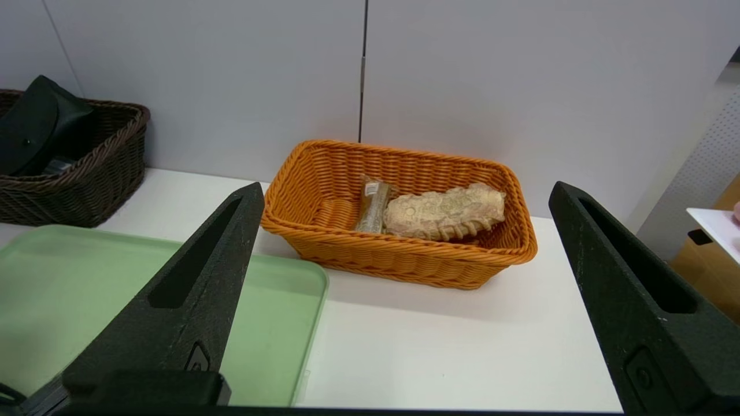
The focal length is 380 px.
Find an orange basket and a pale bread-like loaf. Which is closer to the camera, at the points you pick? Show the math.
Orange basket: at (312, 198), depth: about 51.9 cm
Pale bread-like loaf: at (432, 215), depth: about 45.7 cm
Comparison: 45.7 < 51.9
Closer: pale bread-like loaf
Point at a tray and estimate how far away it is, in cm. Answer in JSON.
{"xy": [76, 270], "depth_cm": 42.8}
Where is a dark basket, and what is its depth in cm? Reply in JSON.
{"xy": [76, 197], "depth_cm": 43.5}
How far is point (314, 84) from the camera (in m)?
0.486
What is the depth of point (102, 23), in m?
0.472
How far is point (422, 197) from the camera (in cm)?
48.1
